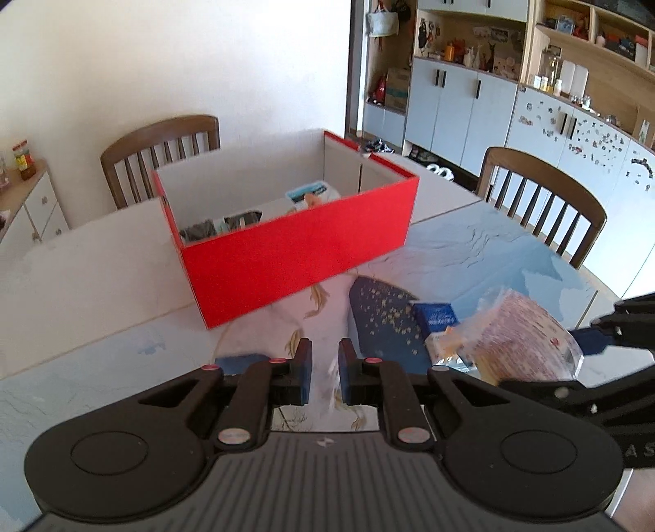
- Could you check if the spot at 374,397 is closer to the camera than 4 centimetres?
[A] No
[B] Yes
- [A]
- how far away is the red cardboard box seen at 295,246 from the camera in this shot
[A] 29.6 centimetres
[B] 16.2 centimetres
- [A]
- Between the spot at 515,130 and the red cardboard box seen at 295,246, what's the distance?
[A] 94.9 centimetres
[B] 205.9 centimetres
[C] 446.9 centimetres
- [B]
